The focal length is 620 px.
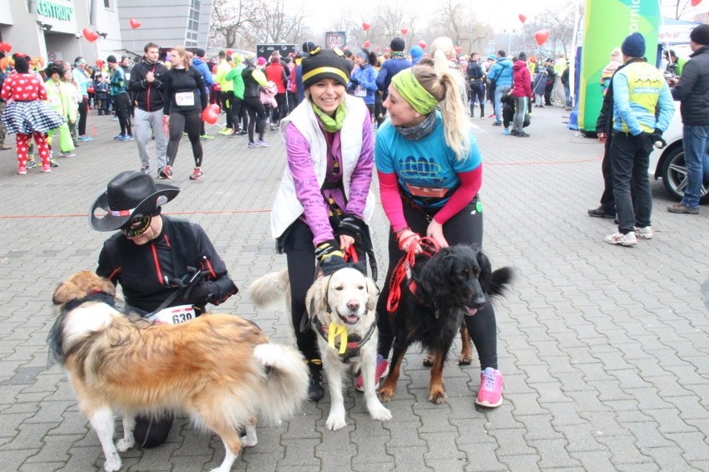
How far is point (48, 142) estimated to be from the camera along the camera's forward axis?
38.6 ft

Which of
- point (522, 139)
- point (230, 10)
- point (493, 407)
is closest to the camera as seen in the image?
point (493, 407)

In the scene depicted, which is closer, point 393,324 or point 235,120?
point 393,324

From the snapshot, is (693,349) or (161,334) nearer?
(161,334)

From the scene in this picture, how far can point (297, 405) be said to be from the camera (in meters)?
3.05

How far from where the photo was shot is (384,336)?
3.82 metres

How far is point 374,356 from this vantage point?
3391 millimetres

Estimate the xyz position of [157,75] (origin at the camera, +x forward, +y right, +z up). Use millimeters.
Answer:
(10047, -3213, 2629)

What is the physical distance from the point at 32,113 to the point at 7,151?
4334mm

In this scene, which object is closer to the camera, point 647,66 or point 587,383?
point 587,383

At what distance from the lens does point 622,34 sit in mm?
12906

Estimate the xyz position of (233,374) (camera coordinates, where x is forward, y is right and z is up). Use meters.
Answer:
(2.86, -0.56, -0.64)

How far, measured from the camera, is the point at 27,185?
34.6 feet

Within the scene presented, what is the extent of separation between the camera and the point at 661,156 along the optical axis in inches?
328

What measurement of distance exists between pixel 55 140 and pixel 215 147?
4890 millimetres

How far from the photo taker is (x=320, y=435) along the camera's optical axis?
3.36 metres

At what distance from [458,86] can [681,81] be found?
199 inches

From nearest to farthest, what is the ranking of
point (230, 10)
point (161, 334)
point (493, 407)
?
point (161, 334) → point (493, 407) → point (230, 10)

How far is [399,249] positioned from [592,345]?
164 centimetres

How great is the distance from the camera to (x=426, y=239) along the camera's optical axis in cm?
361

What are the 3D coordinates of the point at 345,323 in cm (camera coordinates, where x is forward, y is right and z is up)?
(317, -5, -45)

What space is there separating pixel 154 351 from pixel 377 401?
131 cm

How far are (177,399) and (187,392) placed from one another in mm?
66
